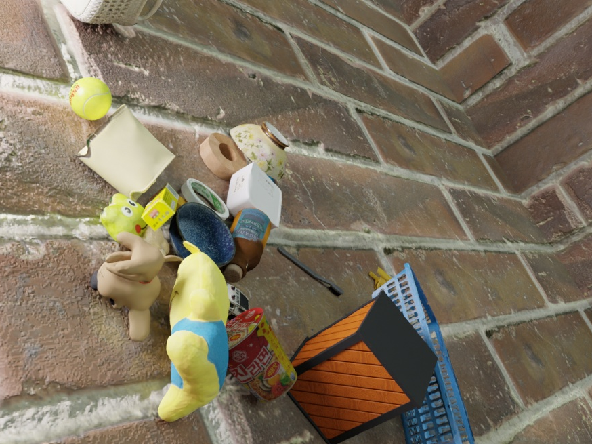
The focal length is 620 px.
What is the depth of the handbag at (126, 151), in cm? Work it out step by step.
Opposite edges: (95, 132), (150, 187)
Actual size ≈ 11.9 cm
Size in pixels = √((150 − 95)² + (187 − 132)²) = 78 px
Depth = focal length × actual size ÷ size in pixels = 620 × 11.9 ÷ 78 = 94.6 cm
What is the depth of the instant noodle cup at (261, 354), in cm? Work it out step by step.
Opposite edges: (233, 317), (276, 398)
Actual size ≈ 13.2 cm
Size in pixels = √((276 − 233)² + (398 − 317)²) = 92 px
Depth = focal length × actual size ÷ size in pixels = 620 × 13.2 ÷ 92 = 89.0 cm
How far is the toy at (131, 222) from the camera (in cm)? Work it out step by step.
Opposite edges: (103, 208), (168, 252)
Actual size ≈ 11.4 cm
Size in pixels = √((168 − 103)² + (252 − 208)²) = 78 px
Depth = focal length × actual size ÷ size in pixels = 620 × 11.4 ÷ 78 = 90.6 cm
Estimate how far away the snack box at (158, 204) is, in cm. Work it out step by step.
Opposite edges: (177, 192), (146, 223)
Actual size ≈ 6.5 cm
Size in pixels = √((177 − 146)² + (223 − 192)²) = 44 px
Depth = focal length × actual size ÷ size in pixels = 620 × 6.5 ÷ 44 = 91.6 cm
